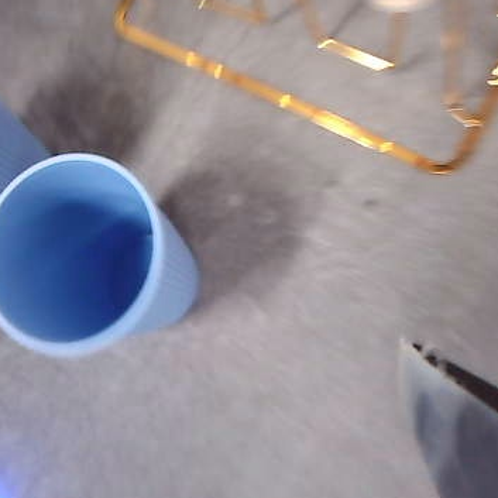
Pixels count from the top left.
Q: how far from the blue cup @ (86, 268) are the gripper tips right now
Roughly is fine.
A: I estimate 0.23 m.
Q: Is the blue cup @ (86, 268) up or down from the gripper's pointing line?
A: It's down.
